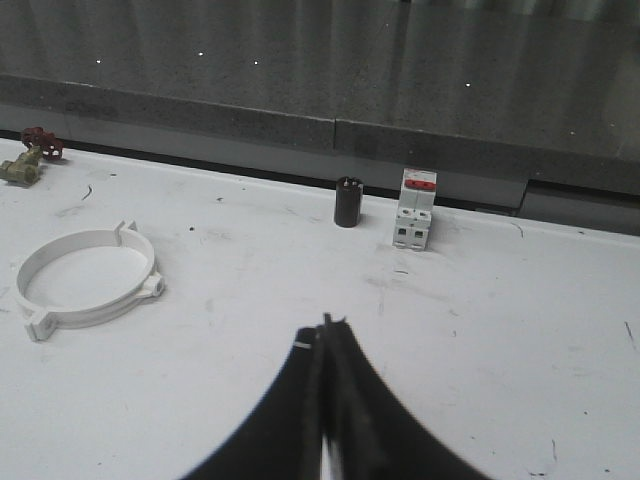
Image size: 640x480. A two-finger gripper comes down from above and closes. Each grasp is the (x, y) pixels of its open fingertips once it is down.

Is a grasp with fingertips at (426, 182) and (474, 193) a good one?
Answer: No

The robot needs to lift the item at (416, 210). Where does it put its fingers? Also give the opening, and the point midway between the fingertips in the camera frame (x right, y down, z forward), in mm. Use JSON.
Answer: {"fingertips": [[389, 198], [442, 206]], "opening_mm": 56, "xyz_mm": [106, -28, 529]}

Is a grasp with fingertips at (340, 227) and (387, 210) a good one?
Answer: No

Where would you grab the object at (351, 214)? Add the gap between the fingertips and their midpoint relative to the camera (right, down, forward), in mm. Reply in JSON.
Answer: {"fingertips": [[326, 203], [370, 207]], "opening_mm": 51, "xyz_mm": [36, -26, 556]}

